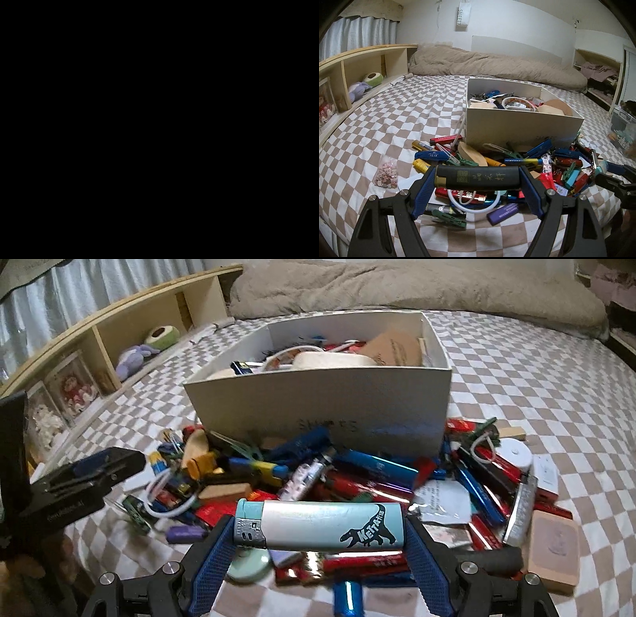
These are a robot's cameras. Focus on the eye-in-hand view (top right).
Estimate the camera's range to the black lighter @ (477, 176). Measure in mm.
approximately 101 millimeters

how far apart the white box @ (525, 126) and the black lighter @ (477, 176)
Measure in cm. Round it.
approximately 17 centimeters

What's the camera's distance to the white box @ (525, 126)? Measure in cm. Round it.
approximately 23 centimeters

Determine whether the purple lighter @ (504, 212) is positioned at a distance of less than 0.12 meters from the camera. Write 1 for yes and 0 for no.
0

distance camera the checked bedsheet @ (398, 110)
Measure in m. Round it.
approximately 0.39 meters

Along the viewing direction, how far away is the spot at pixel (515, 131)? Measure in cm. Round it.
approximately 24 centimeters

